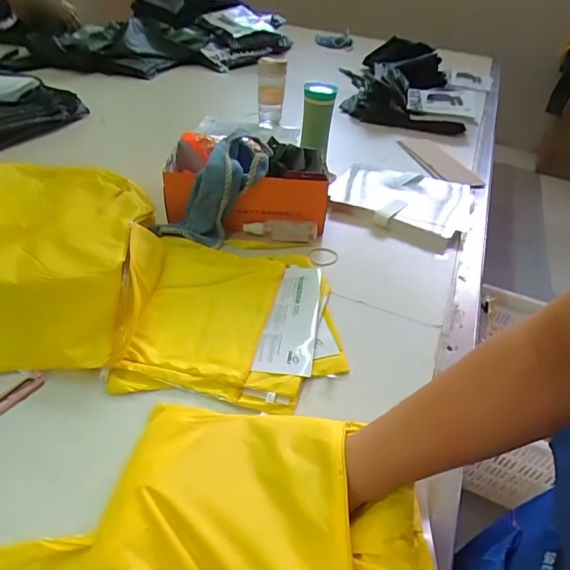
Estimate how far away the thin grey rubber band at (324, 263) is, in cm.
78.3
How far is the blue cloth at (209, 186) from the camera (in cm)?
77.9
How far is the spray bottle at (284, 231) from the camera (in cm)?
78.9
